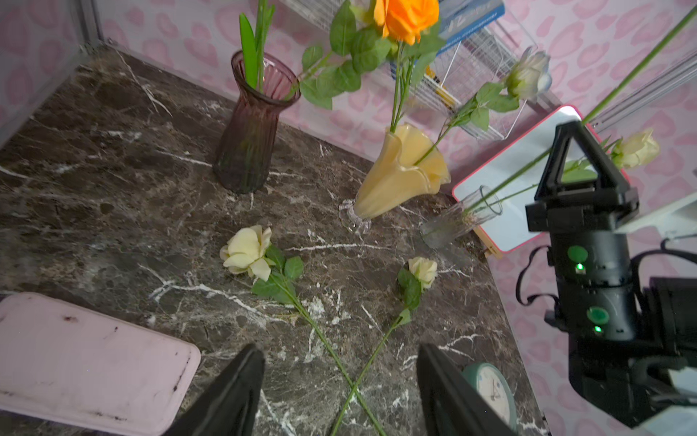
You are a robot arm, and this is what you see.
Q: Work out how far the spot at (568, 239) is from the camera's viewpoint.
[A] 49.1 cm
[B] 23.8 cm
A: [B] 23.8 cm
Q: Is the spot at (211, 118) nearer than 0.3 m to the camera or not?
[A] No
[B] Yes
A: [A] No
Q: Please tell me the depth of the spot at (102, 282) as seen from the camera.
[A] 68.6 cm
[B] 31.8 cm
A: [B] 31.8 cm
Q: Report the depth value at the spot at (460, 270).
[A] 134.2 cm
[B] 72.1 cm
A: [B] 72.1 cm
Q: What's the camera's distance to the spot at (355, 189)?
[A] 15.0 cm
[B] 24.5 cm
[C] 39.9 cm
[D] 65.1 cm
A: [D] 65.1 cm
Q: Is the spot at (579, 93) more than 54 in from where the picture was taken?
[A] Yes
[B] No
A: [B] No
